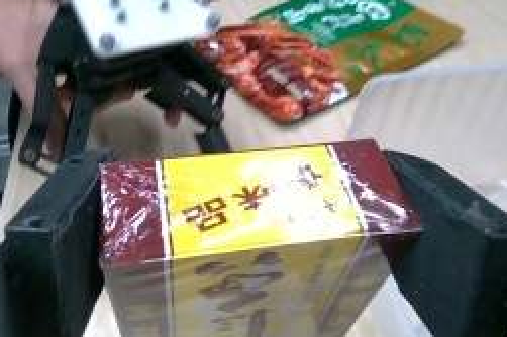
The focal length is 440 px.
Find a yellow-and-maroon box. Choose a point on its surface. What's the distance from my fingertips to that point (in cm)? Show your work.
Where the fingertips would meet: pixel (236, 170), depth ≈ 11.2 cm
Yellow-and-maroon box: pixel (253, 239), depth ≈ 7.6 cm
Ahead = object depth - fingertip depth = 7.6 - 11.2 = -3.6 cm
Right of the fingertips ≈ 0.0 cm
Down from the fingertips ≈ 1.0 cm
Distance = √(ahead² + right² + down²) = √((-3.6)² + 0.0² + 1.0²) = 3.7 cm
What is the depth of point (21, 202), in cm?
30.0
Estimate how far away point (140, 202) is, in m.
0.080
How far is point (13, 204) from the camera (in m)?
0.298
